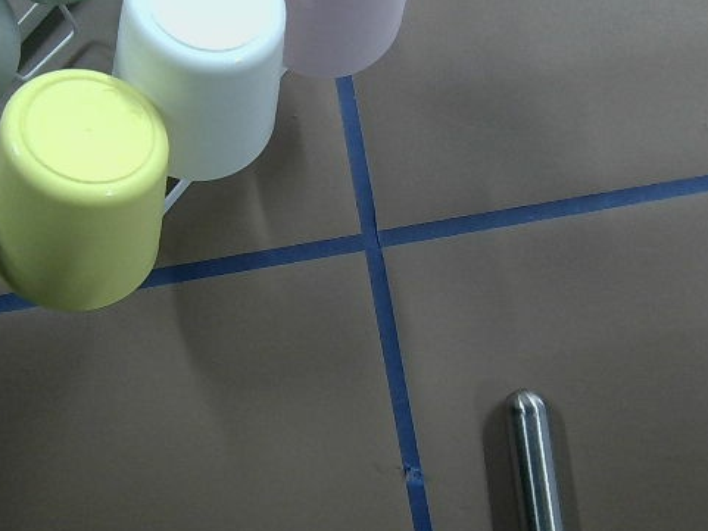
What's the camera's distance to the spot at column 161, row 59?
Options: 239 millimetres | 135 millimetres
239 millimetres
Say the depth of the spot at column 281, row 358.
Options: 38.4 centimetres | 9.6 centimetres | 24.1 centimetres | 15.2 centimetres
38.4 centimetres
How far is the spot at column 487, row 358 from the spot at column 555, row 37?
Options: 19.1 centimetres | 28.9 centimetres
19.1 centimetres
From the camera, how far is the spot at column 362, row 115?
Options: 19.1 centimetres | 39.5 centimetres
39.5 centimetres
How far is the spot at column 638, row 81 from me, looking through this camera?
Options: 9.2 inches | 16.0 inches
16.0 inches
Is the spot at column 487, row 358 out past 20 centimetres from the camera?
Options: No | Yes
Yes
